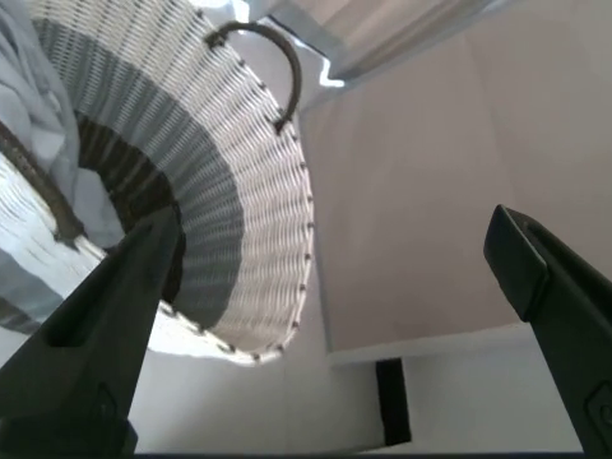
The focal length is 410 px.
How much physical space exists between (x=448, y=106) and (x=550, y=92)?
0.23 m

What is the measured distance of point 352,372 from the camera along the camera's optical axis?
3.846 feet

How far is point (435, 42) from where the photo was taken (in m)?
1.11

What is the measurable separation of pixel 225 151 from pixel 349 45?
1036 millimetres

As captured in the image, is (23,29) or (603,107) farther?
(603,107)

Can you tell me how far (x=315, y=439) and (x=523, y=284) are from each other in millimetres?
974

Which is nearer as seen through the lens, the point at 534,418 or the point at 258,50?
the point at 534,418

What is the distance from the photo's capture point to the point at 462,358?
1.06m

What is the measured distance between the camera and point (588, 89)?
85.4 centimetres

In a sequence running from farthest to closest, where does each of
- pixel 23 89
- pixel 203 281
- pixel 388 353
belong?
pixel 388 353
pixel 203 281
pixel 23 89

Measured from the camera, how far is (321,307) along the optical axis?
116.9cm

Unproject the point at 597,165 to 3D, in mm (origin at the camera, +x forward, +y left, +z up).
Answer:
(820, -579, 128)

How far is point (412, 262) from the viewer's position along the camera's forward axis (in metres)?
1.04

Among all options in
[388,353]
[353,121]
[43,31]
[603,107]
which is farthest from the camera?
[353,121]

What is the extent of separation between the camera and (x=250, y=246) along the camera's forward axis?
605mm

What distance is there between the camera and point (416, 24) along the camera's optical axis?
1.33 m

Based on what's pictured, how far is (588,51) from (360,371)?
0.96 m

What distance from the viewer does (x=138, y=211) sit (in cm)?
74.3

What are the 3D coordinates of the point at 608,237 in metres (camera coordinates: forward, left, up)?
(0.787, -0.578, -0.016)

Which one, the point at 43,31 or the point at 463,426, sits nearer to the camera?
the point at 43,31

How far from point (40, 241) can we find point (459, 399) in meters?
1.02

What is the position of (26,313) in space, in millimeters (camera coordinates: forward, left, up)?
(536, 370, -111)

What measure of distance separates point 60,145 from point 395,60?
101.8cm
